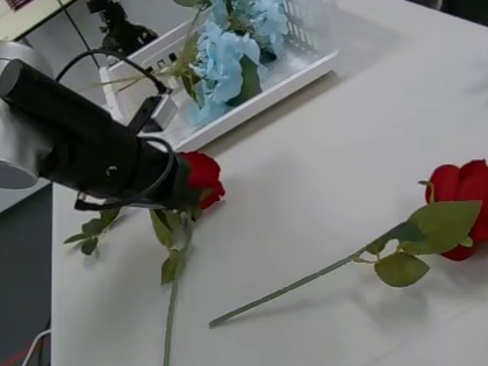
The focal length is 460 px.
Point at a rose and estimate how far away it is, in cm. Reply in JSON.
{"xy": [206, 174], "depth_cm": 60.0}
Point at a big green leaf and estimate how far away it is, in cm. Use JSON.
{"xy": [395, 271], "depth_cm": 38.9}
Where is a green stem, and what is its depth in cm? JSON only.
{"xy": [183, 255], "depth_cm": 58.5}
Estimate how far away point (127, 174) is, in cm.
48.5
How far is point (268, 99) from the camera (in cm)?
69.4
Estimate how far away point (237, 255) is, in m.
0.55
